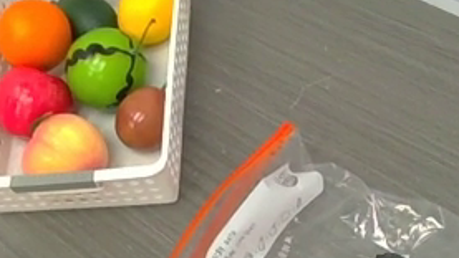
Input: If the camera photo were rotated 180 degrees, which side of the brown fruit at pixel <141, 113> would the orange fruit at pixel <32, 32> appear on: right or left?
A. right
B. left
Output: A
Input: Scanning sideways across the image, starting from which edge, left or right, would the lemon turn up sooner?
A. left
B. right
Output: A
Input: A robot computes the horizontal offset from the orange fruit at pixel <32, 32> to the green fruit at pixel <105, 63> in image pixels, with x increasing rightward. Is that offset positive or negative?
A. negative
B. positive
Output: B
